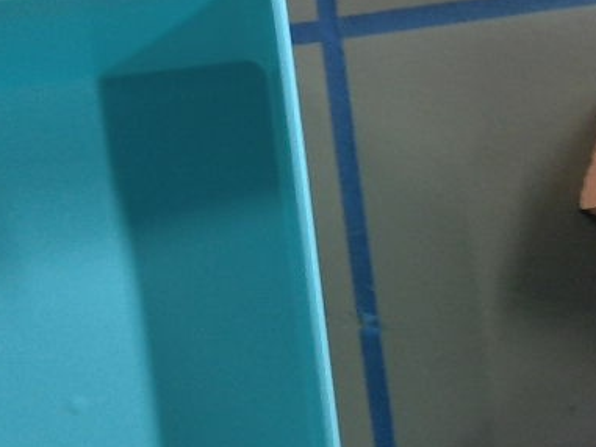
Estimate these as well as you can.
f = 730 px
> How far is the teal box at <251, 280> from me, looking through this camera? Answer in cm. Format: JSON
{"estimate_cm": 34.1}
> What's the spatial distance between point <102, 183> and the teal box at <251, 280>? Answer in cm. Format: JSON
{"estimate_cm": 8.3}
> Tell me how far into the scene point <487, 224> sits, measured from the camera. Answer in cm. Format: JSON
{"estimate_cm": 34.0}
